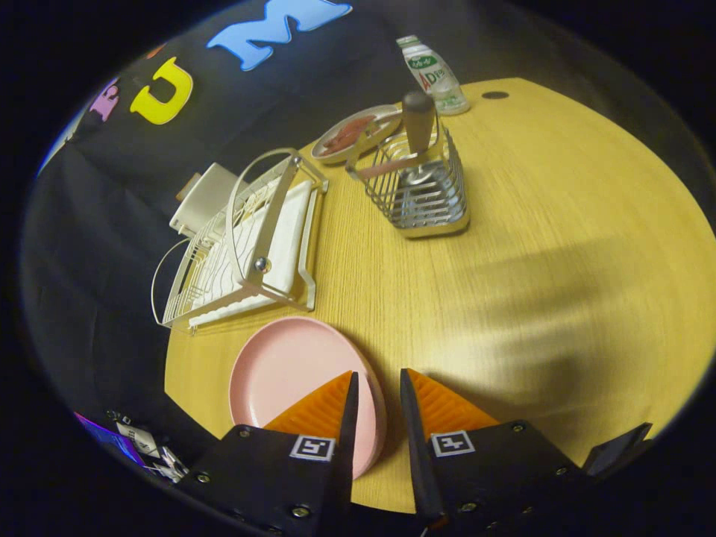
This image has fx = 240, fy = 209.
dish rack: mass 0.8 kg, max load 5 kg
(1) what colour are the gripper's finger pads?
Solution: The finger pads are orange.
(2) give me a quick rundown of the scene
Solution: A two-jaw gripper is over a light wood tabletop with a round dish, a wire dish rack, a metal basket holding a dark-handled utensil, another plate and a bottle. Behind the table is a dark fabric backdrop with large colourful letters on it.
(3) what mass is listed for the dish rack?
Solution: 0.8 kg
(4) Who's closer to the camera, the small dish at <353, 134> or the wooden table at <565, 260>?
Solution: the wooden table
